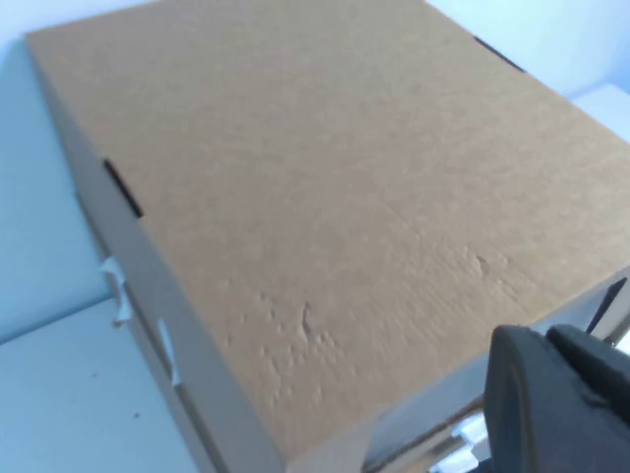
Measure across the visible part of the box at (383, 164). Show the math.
Real size ≈ 31.5 cm
Edge pixels: (127, 289), (542, 87)
Size in pixels = √((542 - 127)² + (289 - 87)²) = 462 px
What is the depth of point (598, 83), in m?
0.89
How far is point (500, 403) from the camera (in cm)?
10.8
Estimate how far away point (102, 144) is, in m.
0.34
